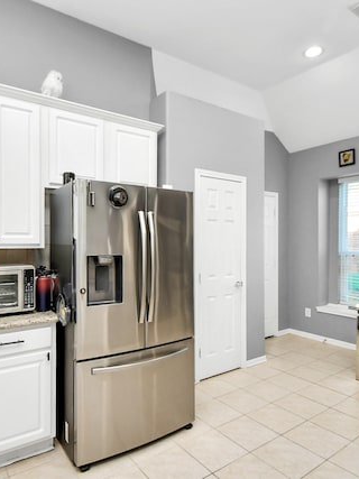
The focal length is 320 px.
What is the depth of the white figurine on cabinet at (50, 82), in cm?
253.5
